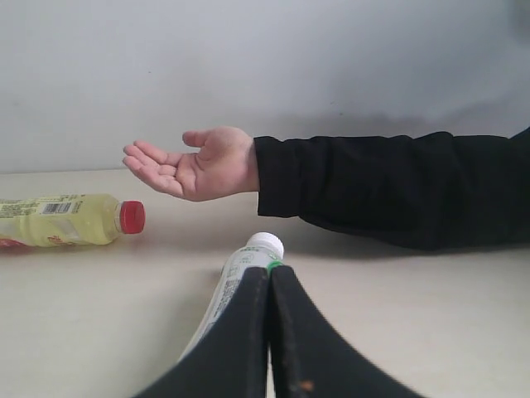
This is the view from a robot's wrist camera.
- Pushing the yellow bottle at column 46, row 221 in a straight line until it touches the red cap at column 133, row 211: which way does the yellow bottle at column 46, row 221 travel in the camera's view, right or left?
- Right
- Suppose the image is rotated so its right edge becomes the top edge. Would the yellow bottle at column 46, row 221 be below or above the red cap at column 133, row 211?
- Below
